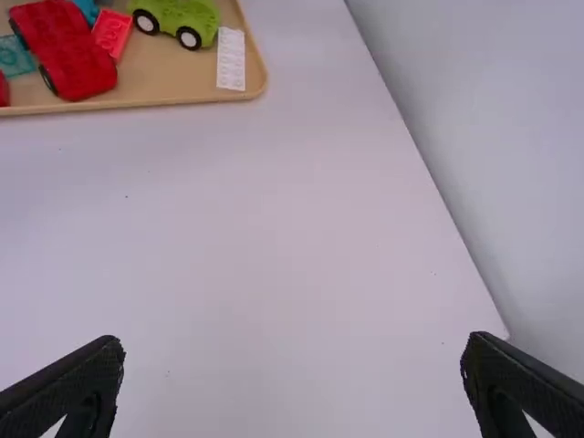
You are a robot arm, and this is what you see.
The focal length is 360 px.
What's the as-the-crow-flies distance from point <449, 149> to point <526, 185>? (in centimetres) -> 10.7 cm
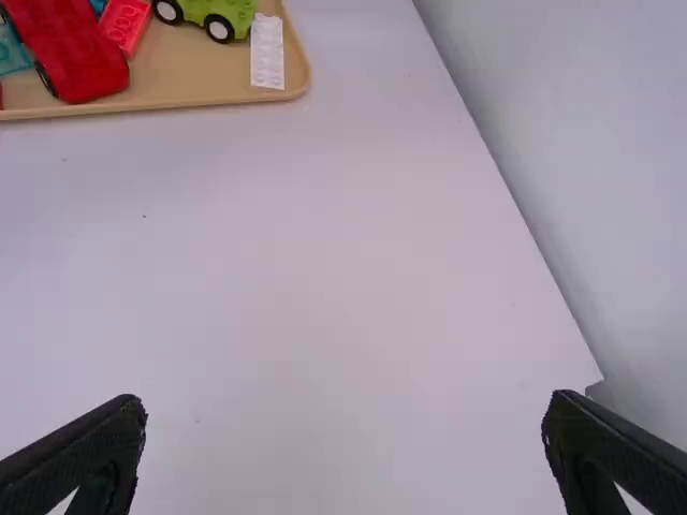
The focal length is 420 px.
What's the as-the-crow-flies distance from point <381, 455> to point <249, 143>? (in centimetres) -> 27.7 cm
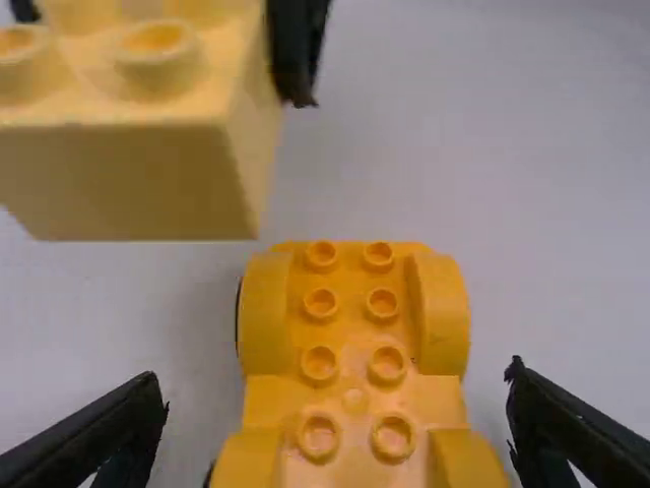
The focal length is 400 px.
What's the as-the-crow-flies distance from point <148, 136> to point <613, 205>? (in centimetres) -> 18.3 cm
